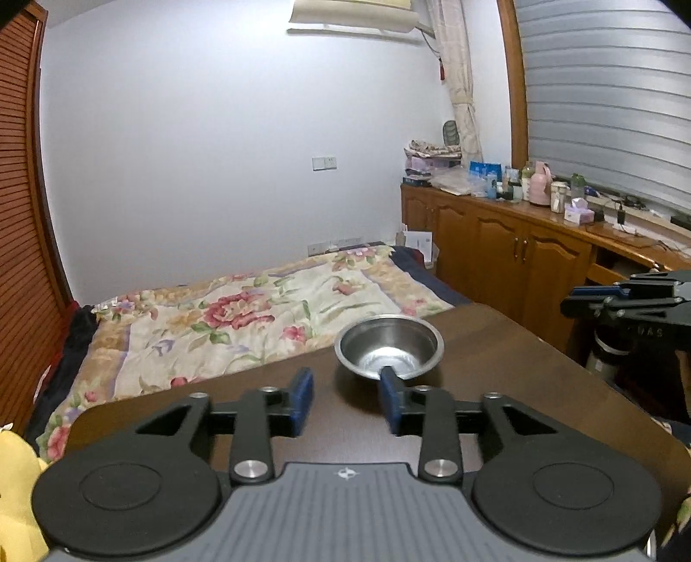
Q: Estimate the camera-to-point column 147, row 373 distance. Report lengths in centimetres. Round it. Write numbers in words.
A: Seventy-seven centimetres
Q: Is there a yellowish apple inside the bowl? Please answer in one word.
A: No
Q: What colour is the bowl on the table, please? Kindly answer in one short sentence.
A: The bowl is silver.
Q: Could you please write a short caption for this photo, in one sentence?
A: A robot's gripper faces a tabletop in a room with furniture along the wall.
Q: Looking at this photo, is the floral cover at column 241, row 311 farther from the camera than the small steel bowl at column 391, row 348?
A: Yep
